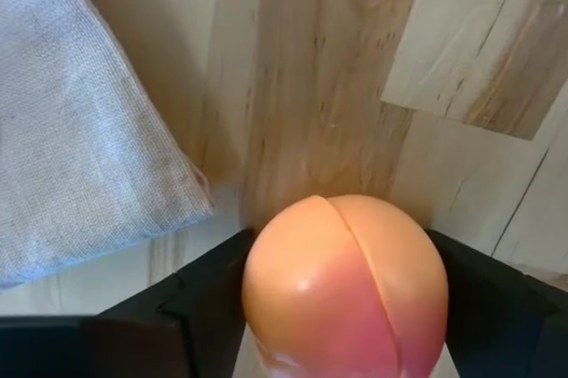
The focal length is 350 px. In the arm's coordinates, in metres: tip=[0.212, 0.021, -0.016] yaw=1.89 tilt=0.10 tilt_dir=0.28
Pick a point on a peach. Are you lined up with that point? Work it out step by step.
Peach: at (343, 287)
Spot straight below the gripper: (345, 249)
Gap right in the picture ≈ -0.003 m
Gap up in the picture ≈ 0.014 m, after correcting for the viewing angle (in raw pixels, the point is below the landing spot)
Picture right, in the arm's axes = (cos(yaw), sin(yaw)) = (cos(1.89), sin(1.89)) = (-0.314, 0.949)
Picture up, in the arm's axes = (-sin(yaw), cos(yaw)) = (-0.949, -0.314)
Move = gap right · picture right + gap up · picture up = -0.003 · (-0.314, 0.949) + 0.014 · (-0.949, -0.314) = (-0.012, -0.007) m
Target = tip + move = (0.212, 0.021) + (-0.012, -0.007) = (0.200, 0.014) m
Length of the move = √((-0.012)² + (-0.007)²) = 0.014 m
Lined up (within 0.02 m)? 0.014 < 0.02, so yes
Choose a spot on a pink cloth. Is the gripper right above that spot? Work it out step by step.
Pink cloth: at (63, 141)
Spot straight below the gripper: (345, 249)
Gap right in the picture ≈ -0.074 m
Gap up in the picture ≈ 0.037 m
Picture right, in the arm's axes = (cos(yaw), sin(yaw)) = (cos(1.89), sin(1.89)) = (-0.314, 0.949)
Picture up, in the arm's axes = (-sin(yaw), cos(yaw)) = (-0.949, -0.314)
Move = gap right · picture right + gap up · picture up = -0.074 · (-0.314, 0.949) + 0.037 · (-0.949, -0.314) = (-0.012, -0.082) m
Target = tip + move = (0.212, 0.021) + (-0.012, -0.082) = (0.200, -0.061) m
Length of the move = √((-0.012)² + (-0.082)²) = 0.083 m
Lined up (within 0.02 m)? 0.083 ≥ 0.02, so no
